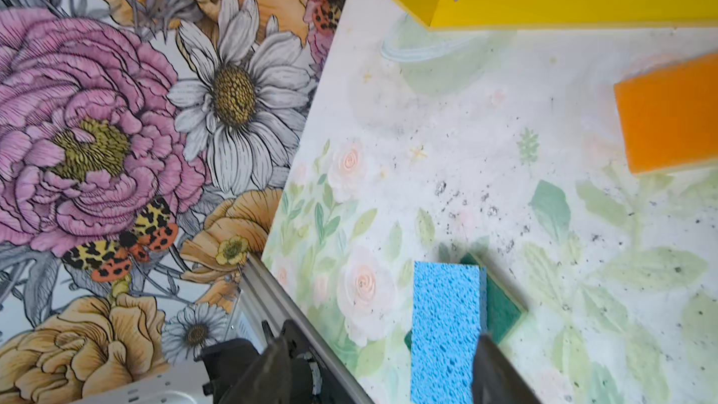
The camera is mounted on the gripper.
Operator: Which half of the photo would a careless crop have to discard to lose the green sponge at (504, 308), left or right?
Options: left | right
Robot: right
Operator: After a vertical cut through the gripper's center, which piece, right or left, should I keep to hold on to the green sponge at (504, 308)?
Options: left | right
Robot: right
Operator: Would a rule saying the gripper must be to the left of the blue sponge at (447, 285), in the camera's view, be satisfied?
Options: yes | no
Robot: yes
